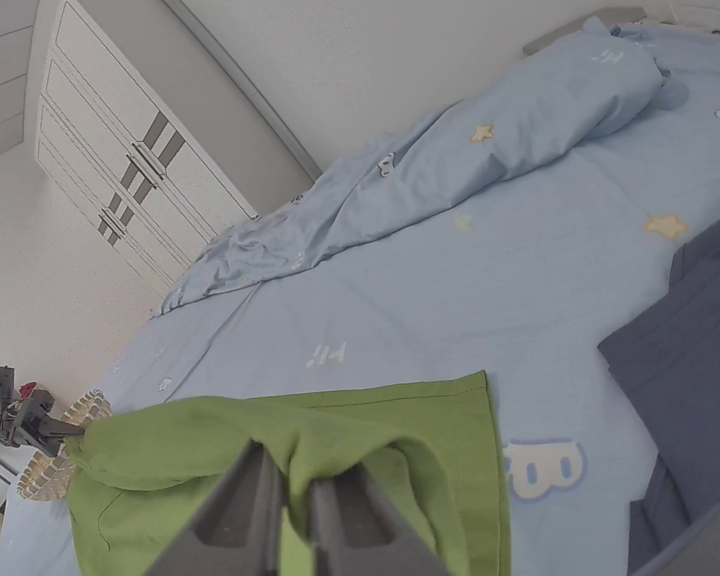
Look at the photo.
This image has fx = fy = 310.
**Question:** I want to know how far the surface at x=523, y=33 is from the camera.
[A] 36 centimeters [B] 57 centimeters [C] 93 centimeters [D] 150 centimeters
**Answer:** C

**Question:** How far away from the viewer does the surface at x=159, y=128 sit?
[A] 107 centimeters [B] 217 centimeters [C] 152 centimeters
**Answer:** A

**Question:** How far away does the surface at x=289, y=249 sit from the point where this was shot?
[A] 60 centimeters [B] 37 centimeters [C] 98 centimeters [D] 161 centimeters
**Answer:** A

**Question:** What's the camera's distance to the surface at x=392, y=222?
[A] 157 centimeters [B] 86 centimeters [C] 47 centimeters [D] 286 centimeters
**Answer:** C

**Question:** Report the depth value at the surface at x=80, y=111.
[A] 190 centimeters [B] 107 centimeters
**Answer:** B

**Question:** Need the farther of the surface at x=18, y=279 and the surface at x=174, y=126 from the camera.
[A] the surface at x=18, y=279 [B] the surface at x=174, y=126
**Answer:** A

